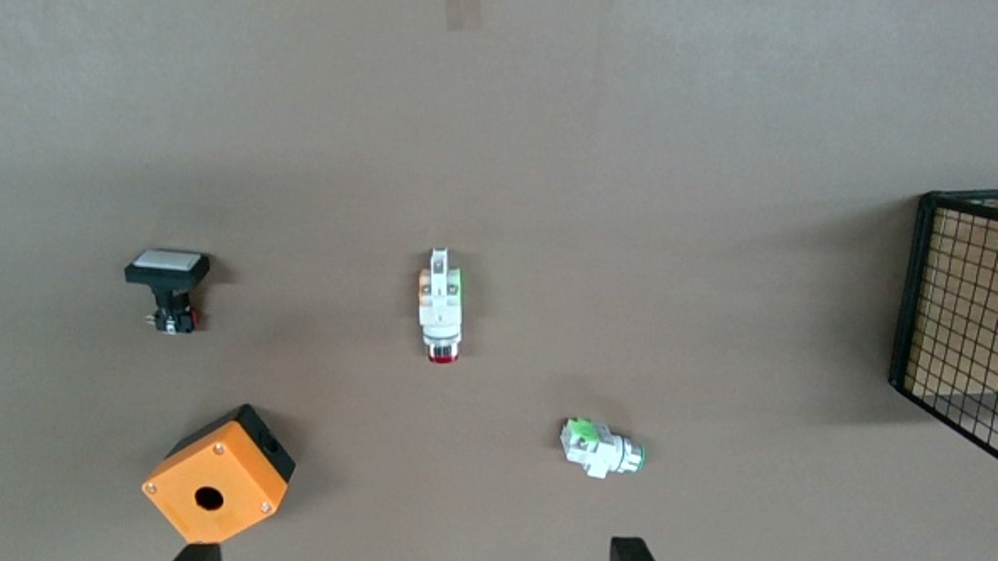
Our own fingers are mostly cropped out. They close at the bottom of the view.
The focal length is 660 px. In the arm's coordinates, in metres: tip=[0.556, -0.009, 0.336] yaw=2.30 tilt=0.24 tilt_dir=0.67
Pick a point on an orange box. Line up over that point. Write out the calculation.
Orange box: at (217, 485)
Going straight down, the gripper lands at: (454, 240)
Offset right in the image: about -0.178 m
Offset up in the image: about -0.167 m
Image right, in the arm's axes = (cos(yaw), sin(yaw)) = (cos(2.30), sin(2.30)) = (-0.666, 0.746)
Image up, in the arm's axes = (-sin(yaw), cos(yaw)) = (-0.746, -0.666)
Move = offset right * image right + offset up * image up = -0.178 * (-0.666, 0.746) + (-0.167) * (-0.746, -0.666) = (0.243, -0.022) m
New position = tip + move = (0.556, -0.009) + (0.243, -0.022) = (0.799, -0.031) m
Distance to move = sqrt(0.243^2 + (-0.022)^2) = 0.244 m
Lined up to begin with (within 0.02 m)? 0.244 >= 0.02, so no
